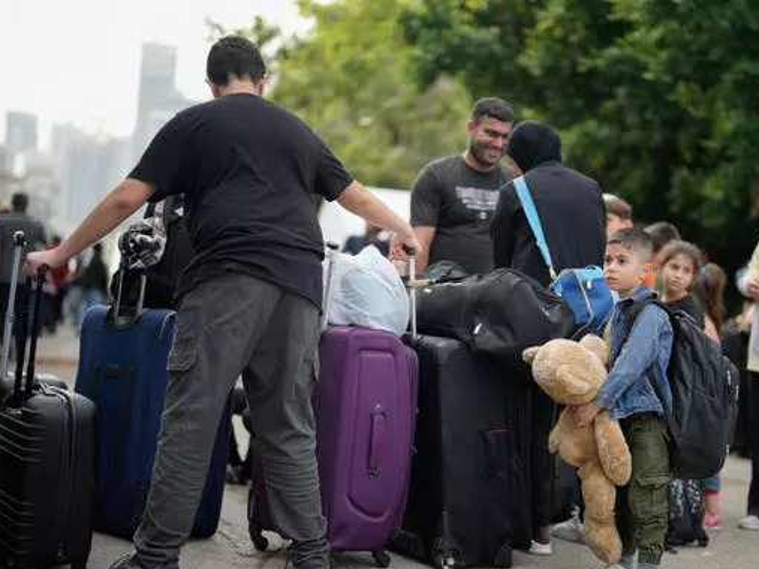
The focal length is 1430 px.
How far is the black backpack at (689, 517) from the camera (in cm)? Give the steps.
Edges: (684, 479), (687, 545)
True size ~ 33.8 cm
Size in the image = sqrt((687 - 684)**2 + (545 - 479)**2) = 66 px
Depth = focal length * true size / size in the image = 1430 * 33.8 / 66 = 732.3 cm
